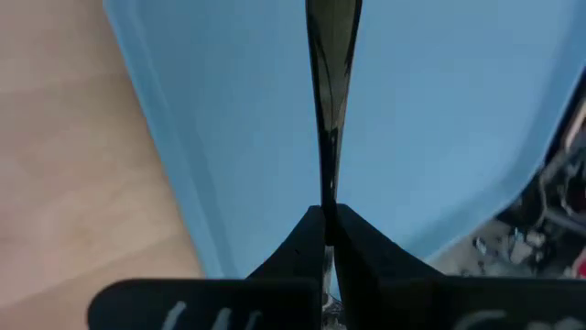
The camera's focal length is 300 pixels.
(1) What's the length of the vector from the spot at pixel (409, 210) to the spoon located at (330, 102)?
Solution: ~10 inches
(2) At what distance from the camera does the spoon located at (330, 102) appear?
Solution: ~3 inches
(3) Which is farther away in this picture, the spot at pixel (339, 31) or the spot at pixel (91, 110)?
Solution: the spot at pixel (91, 110)
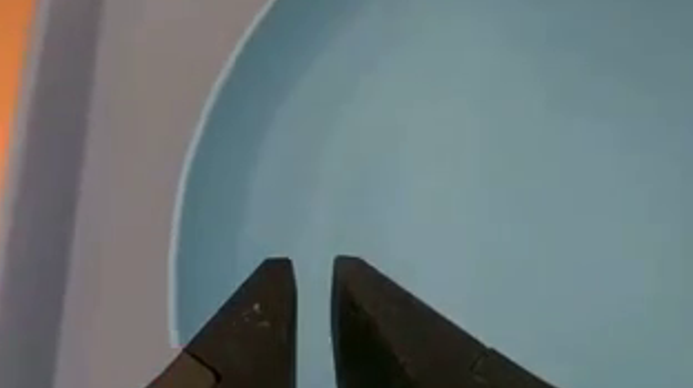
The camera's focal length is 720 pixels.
(4) What's the length of the vector from the plate located at (609, 96) to the spot at pixel (636, 12)?
Solution: ~1 inch
(5) At what distance from the camera does the spot at pixel (458, 335) appear?
Solution: ~3 inches
(6) Which is farther away in this picture, the plate located at (609, 96) or the spot at pixel (83, 114)?
Solution: the spot at pixel (83, 114)
